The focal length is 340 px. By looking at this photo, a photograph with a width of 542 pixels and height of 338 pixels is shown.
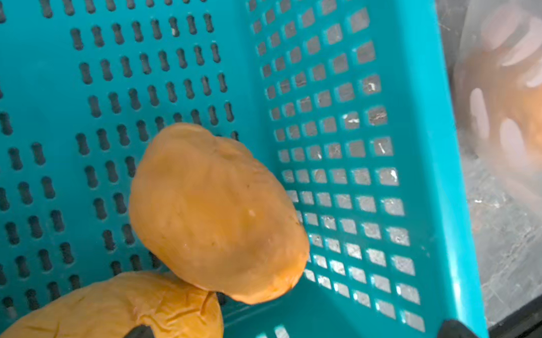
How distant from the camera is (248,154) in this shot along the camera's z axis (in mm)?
155

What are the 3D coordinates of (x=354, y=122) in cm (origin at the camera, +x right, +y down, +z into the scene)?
(3.4, -1.7, 13.3)

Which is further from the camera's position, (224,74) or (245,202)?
(224,74)

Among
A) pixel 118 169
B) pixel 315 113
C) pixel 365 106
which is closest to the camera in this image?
pixel 365 106

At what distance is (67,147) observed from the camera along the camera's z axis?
0.167 meters

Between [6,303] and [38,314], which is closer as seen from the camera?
[38,314]

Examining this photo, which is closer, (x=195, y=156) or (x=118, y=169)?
(x=195, y=156)

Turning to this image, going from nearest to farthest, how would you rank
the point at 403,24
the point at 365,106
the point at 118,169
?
the point at 403,24
the point at 365,106
the point at 118,169

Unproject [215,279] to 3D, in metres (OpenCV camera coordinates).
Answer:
(-0.021, 0.040, 0.136)

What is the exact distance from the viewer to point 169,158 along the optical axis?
0.138 meters

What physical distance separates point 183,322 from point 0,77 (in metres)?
0.129

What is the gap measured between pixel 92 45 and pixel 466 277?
18.3cm

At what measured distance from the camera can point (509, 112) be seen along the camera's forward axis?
201mm

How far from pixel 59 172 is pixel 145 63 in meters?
0.063

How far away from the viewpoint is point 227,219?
133 mm

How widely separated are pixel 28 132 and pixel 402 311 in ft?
0.581

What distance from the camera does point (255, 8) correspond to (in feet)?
0.553

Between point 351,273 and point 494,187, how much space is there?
17.2 cm

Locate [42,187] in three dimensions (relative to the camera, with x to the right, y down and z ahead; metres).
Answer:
(-0.105, 0.008, 0.165)

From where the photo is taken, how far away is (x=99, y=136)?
172mm

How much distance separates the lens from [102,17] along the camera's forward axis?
16.7 cm

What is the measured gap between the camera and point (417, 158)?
0.105m

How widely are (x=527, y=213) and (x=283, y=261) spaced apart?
0.794 ft
